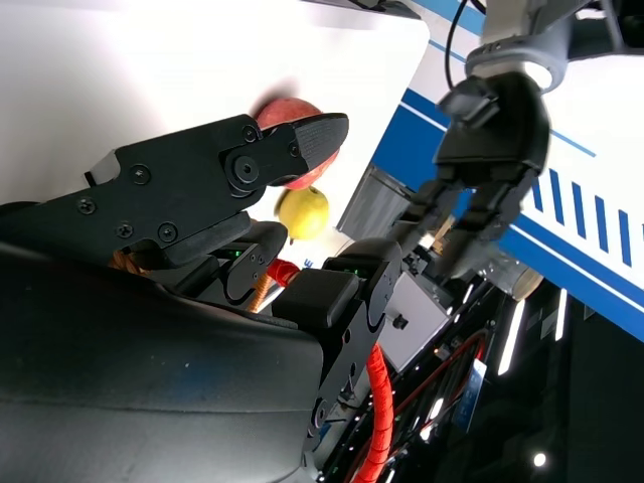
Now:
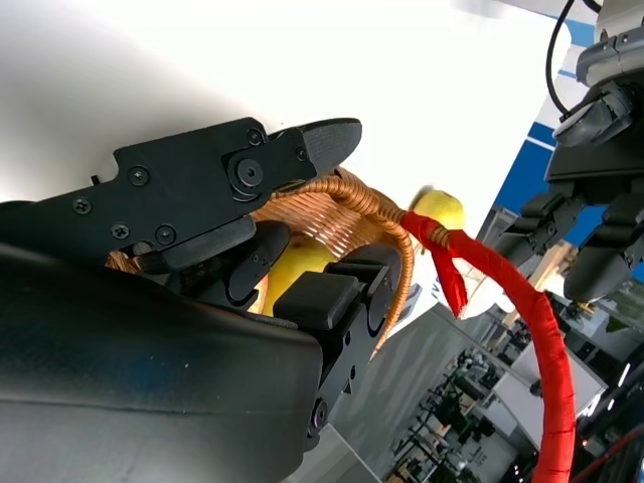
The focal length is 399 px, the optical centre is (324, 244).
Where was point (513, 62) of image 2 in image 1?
[382, 61]
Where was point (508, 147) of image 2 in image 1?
[378, 128]
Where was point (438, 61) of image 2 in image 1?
[309, 75]
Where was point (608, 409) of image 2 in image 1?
[454, 322]
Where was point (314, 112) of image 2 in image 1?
hidden
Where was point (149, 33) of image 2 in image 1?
out of view
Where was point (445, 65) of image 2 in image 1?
[316, 77]
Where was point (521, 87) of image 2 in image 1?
[390, 78]
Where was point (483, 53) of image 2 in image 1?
[354, 59]
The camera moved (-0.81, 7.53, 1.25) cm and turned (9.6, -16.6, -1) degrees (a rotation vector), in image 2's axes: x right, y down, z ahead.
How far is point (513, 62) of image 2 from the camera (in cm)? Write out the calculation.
Same point in image 1: (382, 61)
Lens distortion: small
With the camera's turn undone = (382, 61) rotated by (-9.6, 16.6, 1) degrees = (504, 127)
Parallax in y = 127 - 62 = 65 px
Pixels from centre = 127 - 244 = -117 px
Depth = (focal length * move down - pixels from centre * move ahead) / parallax = (399 * 7.53 - (-117) * 1.25) / 65 = (3004.47 - (-146.25)) / 65 = 3150.72 / 65 = 48.5 cm
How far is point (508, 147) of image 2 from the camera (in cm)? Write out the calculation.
Same point in image 1: (378, 128)
Lens distortion: small
With the camera's turn undone = (378, 128) rotated by (-9.6, 16.6, 1) degrees = (502, 193)
Parallax in y = 193 - 147 = 46 px
Pixels from centre = 193 - 244 = -51 px
Depth = (focal length * move down - pixels from centre * move ahead) / parallax = (399 * 7.53 - (-51) * 1.25) / 46 = (3004.47 - (-63.75)) / 46 = 3068.22 / 46 = 66.7 cm
